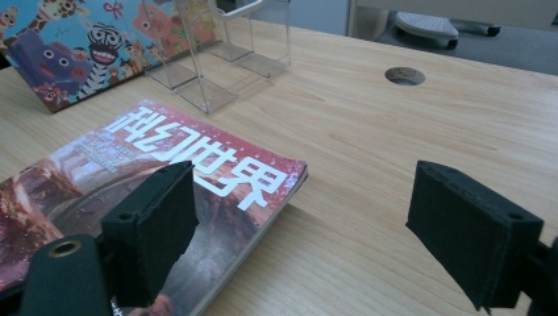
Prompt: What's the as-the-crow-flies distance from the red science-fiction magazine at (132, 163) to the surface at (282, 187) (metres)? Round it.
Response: 0.11

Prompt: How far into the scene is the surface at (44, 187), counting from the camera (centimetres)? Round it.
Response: 20

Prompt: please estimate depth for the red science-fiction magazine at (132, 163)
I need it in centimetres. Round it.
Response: 21

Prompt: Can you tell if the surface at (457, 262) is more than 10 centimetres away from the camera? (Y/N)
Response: N

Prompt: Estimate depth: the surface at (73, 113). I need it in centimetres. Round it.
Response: 35

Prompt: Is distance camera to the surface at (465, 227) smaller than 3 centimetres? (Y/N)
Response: N

